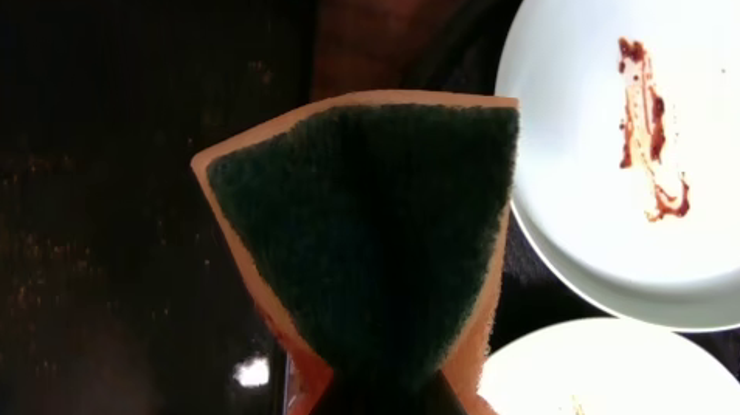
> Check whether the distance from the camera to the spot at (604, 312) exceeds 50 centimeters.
no
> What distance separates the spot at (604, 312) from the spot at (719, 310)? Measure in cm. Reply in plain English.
Between the spot at (604, 312) and the spot at (719, 310), the distance is 4.9 centimeters.
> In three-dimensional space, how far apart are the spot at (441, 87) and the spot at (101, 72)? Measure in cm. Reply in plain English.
The direct distance between the spot at (441, 87) and the spot at (101, 72) works out to 14.2 centimeters.
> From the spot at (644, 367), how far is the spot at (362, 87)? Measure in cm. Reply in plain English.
The real-world distance between the spot at (644, 367) and the spot at (362, 87) is approximately 17.9 centimeters.
